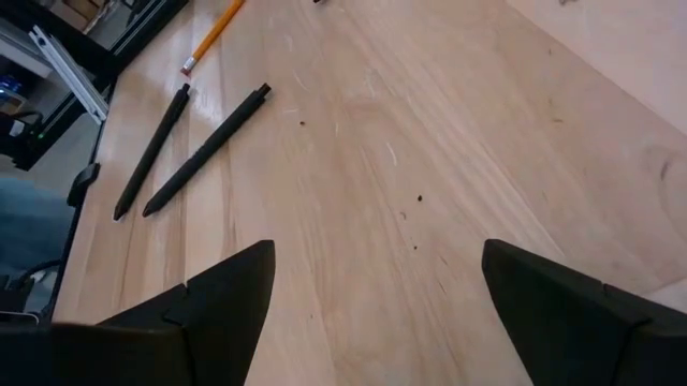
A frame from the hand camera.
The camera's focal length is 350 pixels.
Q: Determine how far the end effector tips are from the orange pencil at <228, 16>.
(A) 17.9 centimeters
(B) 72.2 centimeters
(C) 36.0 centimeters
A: (C) 36.0 centimeters
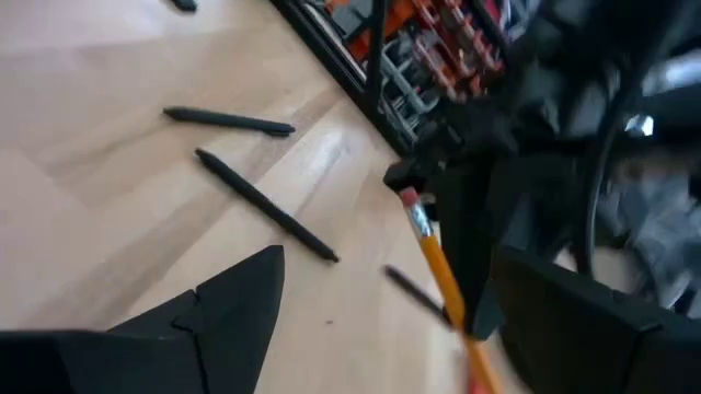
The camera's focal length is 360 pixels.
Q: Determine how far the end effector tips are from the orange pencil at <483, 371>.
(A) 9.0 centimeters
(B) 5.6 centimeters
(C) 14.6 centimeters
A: (A) 9.0 centimeters
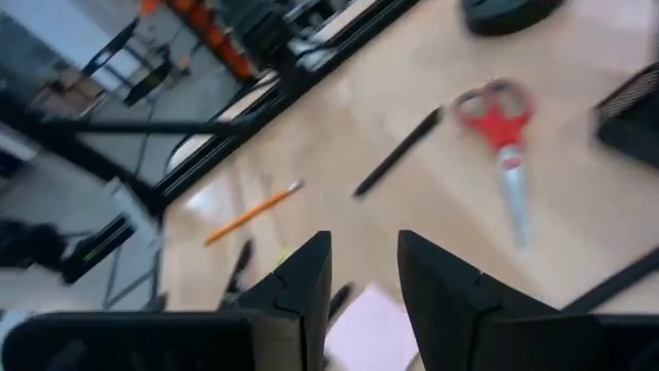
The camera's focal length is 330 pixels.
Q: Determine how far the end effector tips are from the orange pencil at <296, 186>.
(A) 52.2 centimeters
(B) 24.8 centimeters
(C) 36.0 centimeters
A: (C) 36.0 centimeters
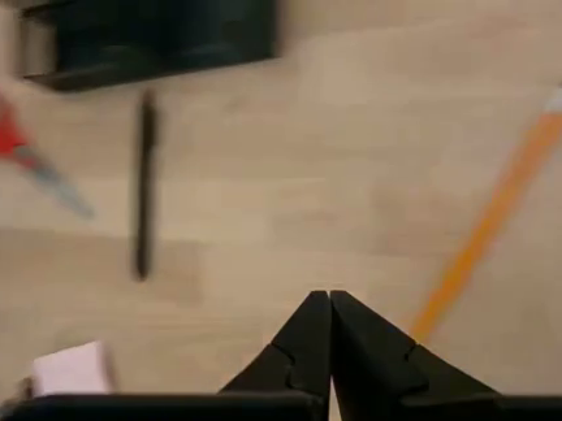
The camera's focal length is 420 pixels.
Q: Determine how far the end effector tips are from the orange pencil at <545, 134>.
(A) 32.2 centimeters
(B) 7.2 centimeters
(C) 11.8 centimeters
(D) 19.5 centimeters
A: (D) 19.5 centimeters
